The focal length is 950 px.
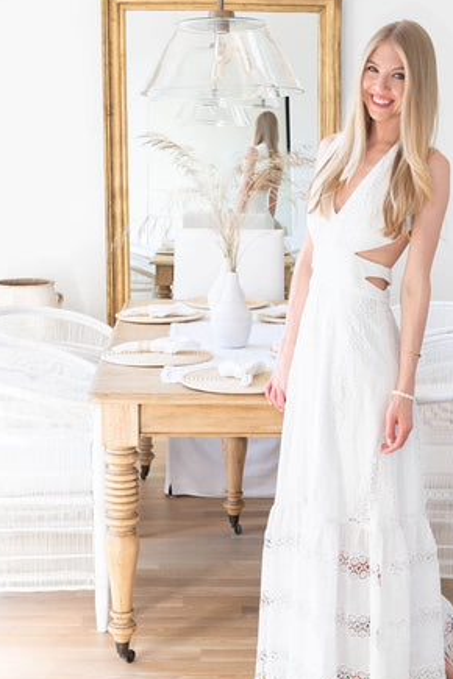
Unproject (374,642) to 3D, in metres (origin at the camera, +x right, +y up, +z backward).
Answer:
(0.33, -0.68, -2.17)

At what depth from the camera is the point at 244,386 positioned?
251cm

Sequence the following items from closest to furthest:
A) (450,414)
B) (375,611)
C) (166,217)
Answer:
1. (375,611)
2. (450,414)
3. (166,217)

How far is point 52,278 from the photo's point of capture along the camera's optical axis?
15.7 feet

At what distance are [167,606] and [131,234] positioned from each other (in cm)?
228

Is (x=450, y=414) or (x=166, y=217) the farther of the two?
(x=166, y=217)

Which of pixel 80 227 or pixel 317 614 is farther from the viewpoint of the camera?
pixel 80 227

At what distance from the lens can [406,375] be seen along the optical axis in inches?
83.9

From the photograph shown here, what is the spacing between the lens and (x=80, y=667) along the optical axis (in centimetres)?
256

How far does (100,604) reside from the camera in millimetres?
2726

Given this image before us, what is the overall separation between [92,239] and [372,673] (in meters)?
3.03

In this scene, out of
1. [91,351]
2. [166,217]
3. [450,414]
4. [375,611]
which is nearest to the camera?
[375,611]

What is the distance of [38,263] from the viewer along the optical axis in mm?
4775

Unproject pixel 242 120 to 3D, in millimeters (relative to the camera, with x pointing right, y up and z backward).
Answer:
(55, 734, -3174)

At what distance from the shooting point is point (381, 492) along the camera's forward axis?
2.17m

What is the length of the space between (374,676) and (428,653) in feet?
0.51

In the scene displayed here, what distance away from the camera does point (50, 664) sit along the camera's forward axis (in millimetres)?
2583

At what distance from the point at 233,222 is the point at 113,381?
0.73 m

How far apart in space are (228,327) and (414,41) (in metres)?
1.21

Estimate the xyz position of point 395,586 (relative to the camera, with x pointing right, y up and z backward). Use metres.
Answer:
(0.38, -0.56, -2.17)

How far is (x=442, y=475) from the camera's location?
2653 mm

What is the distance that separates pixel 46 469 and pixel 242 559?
0.90 metres

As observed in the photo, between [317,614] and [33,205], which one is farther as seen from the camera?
[33,205]
